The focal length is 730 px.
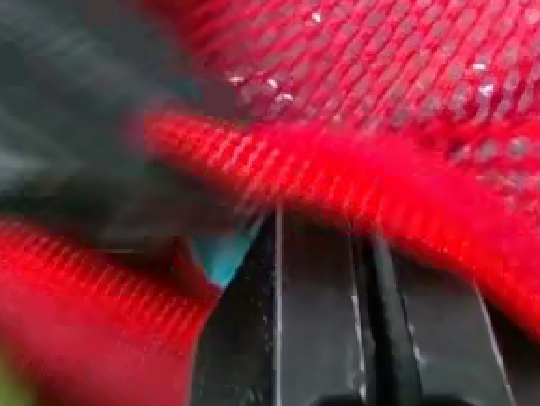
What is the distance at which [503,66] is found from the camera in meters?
0.105

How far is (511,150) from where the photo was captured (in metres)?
0.097

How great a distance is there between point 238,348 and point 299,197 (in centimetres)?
1.6

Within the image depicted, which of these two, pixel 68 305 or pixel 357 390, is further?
pixel 68 305

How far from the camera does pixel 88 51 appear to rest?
3.27 inches

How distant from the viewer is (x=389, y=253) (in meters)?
0.068

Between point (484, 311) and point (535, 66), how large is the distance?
0.053 metres

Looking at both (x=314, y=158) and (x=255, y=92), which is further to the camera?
(x=255, y=92)

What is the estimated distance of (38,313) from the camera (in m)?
0.089

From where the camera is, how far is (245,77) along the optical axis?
0.356 ft

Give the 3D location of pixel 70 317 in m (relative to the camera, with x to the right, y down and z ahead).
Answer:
(-0.024, 0.013, 0.089)

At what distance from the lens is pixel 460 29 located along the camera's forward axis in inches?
4.26

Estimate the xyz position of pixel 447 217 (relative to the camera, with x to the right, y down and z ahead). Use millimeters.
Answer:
(16, 1, 67)

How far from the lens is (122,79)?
8.2 cm

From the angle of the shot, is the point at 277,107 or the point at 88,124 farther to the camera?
the point at 277,107

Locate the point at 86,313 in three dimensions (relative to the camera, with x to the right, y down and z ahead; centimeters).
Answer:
(-2.2, 1.3, 8.9)

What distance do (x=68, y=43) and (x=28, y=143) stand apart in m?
0.013

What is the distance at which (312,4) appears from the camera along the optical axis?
113 millimetres

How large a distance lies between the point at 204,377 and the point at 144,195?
0.025 metres

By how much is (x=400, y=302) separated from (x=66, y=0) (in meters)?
0.053
